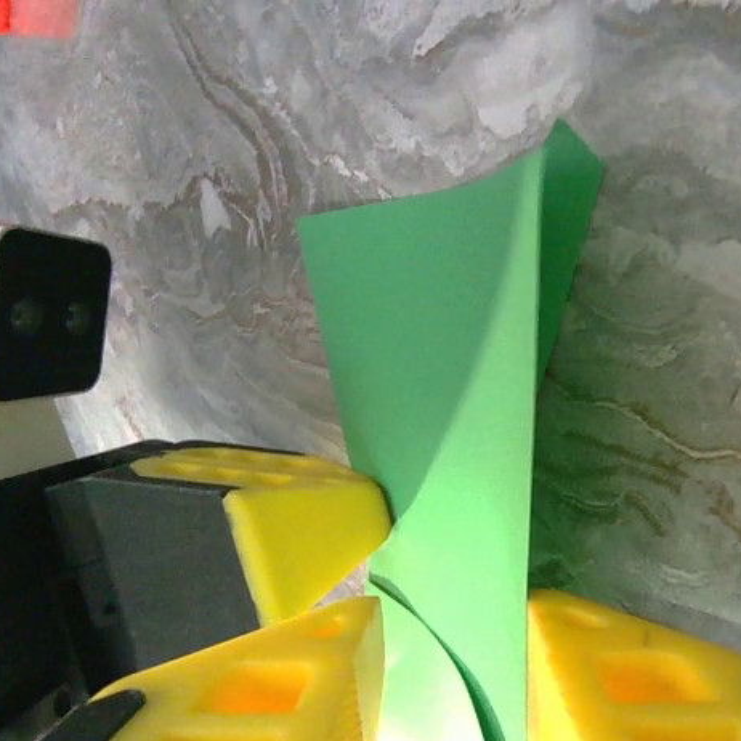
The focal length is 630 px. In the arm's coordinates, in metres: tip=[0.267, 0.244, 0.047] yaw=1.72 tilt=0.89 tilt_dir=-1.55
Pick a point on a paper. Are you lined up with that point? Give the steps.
Paper: pixel (430, 292)
Going straight down, the gripper lands at: (588, 542)
Offset right in the image ≈ -0.038 m
Offset up in the image ≈ 0.040 m
Image right, in the arm's axes = (cos(yaw), sin(yaw)) = (cos(1.72), sin(1.72)) = (-0.149, 0.989)
Image up, in the arm's axes = (-sin(yaw), cos(yaw)) = (-0.989, -0.149)
Move = offset right · image right + offset up · image up = -0.038 · (-0.149, 0.989) + 0.040 · (-0.989, -0.149) = (-0.034, -0.044) m
Goal = tip + move = (0.267, 0.244) + (-0.034, -0.044) = (0.233, 0.200) m
Distance to move = √((-0.034)² + (-0.044)²) = 0.056 m
Lined up (within 0.02 m)? 0.056 ≥ 0.02, so no
